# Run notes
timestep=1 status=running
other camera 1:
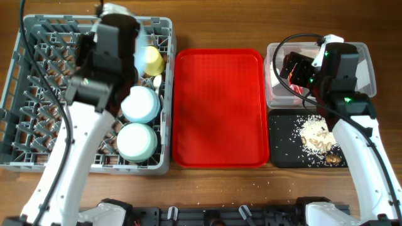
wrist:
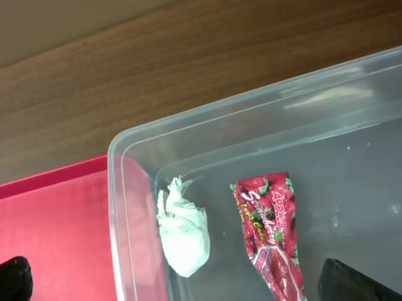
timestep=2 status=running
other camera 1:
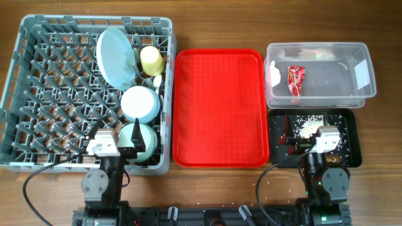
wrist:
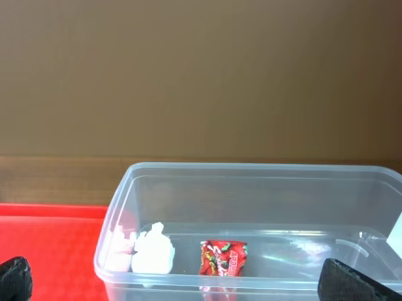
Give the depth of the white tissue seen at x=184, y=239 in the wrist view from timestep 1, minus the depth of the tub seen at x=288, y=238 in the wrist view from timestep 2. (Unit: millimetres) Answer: -129 mm
